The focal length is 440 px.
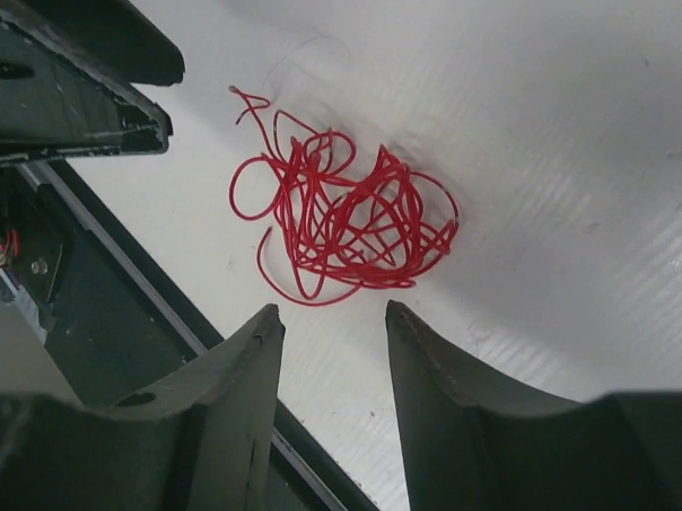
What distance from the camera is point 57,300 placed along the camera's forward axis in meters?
0.358

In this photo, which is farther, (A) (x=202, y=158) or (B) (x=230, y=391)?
(A) (x=202, y=158)

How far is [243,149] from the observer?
0.787 feet

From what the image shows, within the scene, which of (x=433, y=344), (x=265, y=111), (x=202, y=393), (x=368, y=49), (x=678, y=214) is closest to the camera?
(x=202, y=393)

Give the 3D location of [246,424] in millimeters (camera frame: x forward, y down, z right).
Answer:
(91, 35, -20)

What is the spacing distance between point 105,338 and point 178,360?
82mm

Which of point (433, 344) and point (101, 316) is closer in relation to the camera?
point (433, 344)

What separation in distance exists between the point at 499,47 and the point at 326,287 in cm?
12.9

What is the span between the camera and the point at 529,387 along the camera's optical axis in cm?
7.9

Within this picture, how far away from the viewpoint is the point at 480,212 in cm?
17.9

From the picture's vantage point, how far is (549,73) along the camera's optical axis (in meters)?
0.160

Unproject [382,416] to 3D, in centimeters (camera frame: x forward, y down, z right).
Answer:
(21.6, 7.9, 2.0)

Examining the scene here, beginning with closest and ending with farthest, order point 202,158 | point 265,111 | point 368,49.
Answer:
point 368,49
point 265,111
point 202,158

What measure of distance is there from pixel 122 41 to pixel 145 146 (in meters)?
0.053

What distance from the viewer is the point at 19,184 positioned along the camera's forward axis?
361 millimetres

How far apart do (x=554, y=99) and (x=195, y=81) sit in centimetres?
19.0

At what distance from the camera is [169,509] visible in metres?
0.058

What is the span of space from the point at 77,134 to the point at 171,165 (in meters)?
0.161

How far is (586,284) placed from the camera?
162mm

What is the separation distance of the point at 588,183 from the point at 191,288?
22.3cm

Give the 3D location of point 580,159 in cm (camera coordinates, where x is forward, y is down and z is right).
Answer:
(15.8, -3.5, 8.6)

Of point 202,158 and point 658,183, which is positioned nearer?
point 658,183

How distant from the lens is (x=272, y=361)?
126 mm
